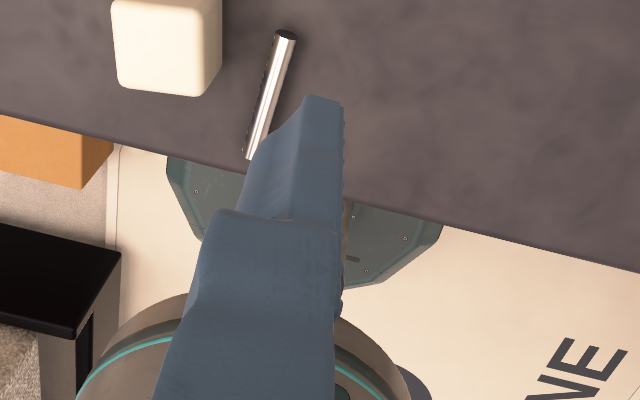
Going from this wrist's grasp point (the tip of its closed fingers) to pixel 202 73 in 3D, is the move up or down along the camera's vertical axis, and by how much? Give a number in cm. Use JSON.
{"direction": "up", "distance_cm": 5.9}

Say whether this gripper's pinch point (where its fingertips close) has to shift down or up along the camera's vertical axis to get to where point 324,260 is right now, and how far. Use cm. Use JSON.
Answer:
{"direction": "down", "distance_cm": 1.8}

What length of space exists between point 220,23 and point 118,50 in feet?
0.200

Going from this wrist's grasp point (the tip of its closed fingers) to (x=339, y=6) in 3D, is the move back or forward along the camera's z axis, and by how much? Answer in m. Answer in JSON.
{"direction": "forward", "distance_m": 0.203}

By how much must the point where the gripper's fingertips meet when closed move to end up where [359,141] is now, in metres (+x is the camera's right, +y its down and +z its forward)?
(0.024, -0.028, 0.249)

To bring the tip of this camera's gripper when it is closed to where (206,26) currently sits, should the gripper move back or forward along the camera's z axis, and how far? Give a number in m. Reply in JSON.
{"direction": "forward", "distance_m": 0.176}

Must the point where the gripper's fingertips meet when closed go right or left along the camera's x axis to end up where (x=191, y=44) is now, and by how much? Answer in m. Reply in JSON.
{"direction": "left", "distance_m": 0.070}

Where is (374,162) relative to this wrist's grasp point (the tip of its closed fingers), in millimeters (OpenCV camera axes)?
(34, -15, 257)

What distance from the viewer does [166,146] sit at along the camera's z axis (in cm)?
41.8

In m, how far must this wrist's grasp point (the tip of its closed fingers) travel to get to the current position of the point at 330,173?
0.037

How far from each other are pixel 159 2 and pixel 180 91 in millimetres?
48

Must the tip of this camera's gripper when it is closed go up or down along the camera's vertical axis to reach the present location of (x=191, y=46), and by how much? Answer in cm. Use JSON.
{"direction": "up", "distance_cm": 7.1}

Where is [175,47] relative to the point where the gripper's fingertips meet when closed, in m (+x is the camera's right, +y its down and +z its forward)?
(-0.079, -0.071, 0.174)

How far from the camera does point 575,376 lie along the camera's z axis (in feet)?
4.890

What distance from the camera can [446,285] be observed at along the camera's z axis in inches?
54.29

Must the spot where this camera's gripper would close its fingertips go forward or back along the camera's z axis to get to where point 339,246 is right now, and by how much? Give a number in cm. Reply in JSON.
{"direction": "back", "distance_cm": 5.3}

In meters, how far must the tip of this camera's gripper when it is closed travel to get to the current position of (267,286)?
0.071

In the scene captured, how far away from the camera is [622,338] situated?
1.407m

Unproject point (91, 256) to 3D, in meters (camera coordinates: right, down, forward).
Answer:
(-0.506, 0.125, 1.359)

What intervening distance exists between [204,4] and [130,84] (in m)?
0.061
